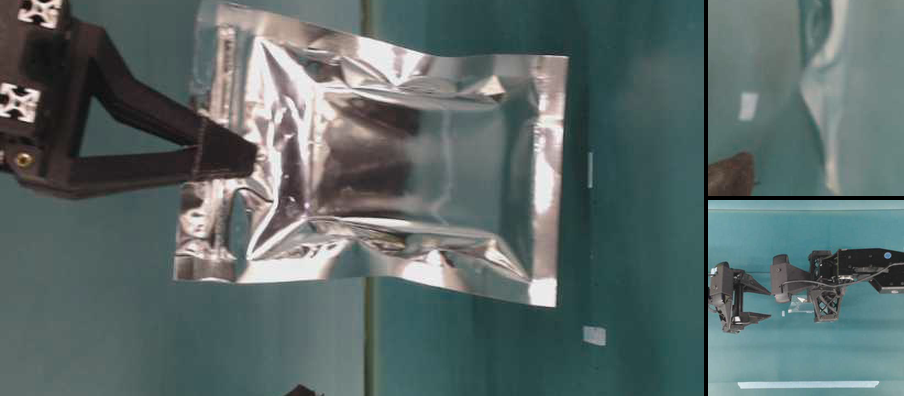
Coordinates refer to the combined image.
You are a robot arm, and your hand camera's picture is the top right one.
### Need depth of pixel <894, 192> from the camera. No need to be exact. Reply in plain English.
I'd estimate 272 mm.

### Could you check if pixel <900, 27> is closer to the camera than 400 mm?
Yes.

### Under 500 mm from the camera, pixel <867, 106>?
Yes.

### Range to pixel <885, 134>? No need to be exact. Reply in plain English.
The camera is 287 mm from pixel <885, 134>.

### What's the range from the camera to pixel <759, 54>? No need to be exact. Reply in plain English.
Somewhere near 309 mm.

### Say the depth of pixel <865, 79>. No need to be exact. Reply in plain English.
It's roughly 302 mm from the lens.

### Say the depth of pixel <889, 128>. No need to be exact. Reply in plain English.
Around 288 mm.

